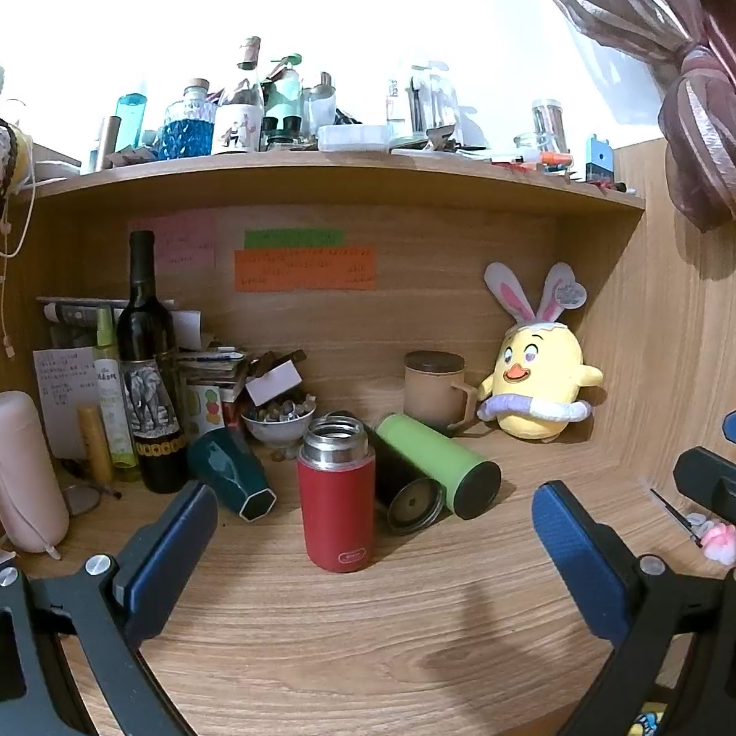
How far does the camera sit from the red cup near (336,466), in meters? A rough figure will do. approximately 0.27 m
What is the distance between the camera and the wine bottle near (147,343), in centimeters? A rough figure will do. approximately 34 cm
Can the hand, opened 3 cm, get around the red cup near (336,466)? no
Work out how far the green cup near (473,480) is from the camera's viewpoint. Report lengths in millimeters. approximately 356 mm
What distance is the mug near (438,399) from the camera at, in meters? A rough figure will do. approximately 0.53 m
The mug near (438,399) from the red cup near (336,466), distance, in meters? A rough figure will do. approximately 0.29 m
